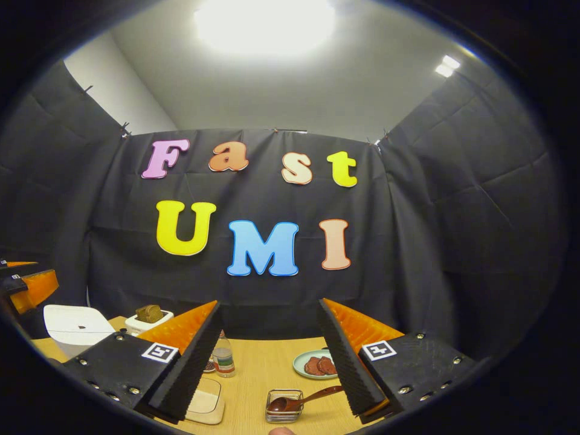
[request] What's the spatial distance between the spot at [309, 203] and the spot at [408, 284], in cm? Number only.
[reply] 70.8
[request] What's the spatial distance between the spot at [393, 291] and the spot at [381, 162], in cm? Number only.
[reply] 95.5
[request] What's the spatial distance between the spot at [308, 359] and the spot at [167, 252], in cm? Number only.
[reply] 82.9
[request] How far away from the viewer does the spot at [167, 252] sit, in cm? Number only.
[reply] 80.9
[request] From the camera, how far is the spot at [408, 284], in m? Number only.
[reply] 0.749
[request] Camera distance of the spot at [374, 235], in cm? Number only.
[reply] 100.2
